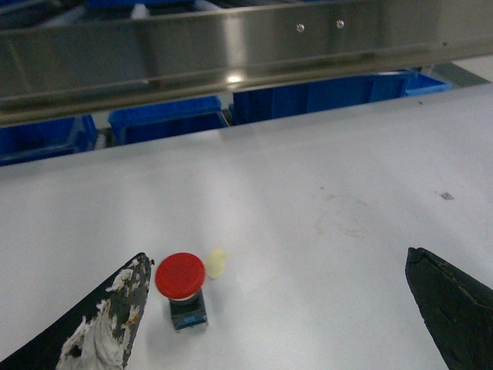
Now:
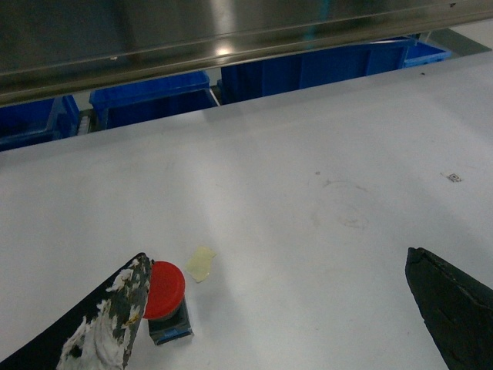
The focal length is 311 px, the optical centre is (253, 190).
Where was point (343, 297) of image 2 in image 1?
[343, 296]
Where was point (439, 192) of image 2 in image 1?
[433, 208]
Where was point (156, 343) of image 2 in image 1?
[176, 328]
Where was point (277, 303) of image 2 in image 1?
[283, 300]
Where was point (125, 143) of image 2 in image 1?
[148, 156]
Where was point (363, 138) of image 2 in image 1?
[364, 158]
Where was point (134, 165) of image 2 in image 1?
[155, 175]
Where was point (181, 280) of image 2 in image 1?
[202, 269]
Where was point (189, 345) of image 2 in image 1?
[204, 333]
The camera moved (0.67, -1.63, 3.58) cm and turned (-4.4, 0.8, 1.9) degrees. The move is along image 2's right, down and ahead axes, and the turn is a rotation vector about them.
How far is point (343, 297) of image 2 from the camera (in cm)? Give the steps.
Match in image 1: (343, 296)
Lens distortion: small
Without the rotation = (343, 296) rotated by (4.4, -0.8, -1.9) degrees = (339, 267)
Disparity in y = 267 - 297 = -30 px
Pixels from centre = 267 - 190 = 77 px
Depth = (focal length * move down - pixels from centre * move ahead) / disparity = (311 * (-1.63) - 77 * 3.58) / (-30) = (-506.93 - 275.66) / (-30) = -782.59 / (-30) = 26.1 cm
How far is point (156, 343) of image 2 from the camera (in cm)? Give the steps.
Match in image 1: (176, 328)
Lens distortion: small
Without the rotation = (176, 328) rotated by (4.4, -0.8, -1.9) degrees = (178, 303)
Disparity in y = 303 - 343 = -40 px
Pixels from centre = 303 - 190 = 113 px
Depth = (focal length * move down - pixels from centre * move ahead) / disparity = (311 * (-1.63) - 113 * 3.58) / (-40) = (-506.93 - 404.54) / (-40) = -911.47 / (-40) = 22.8 cm
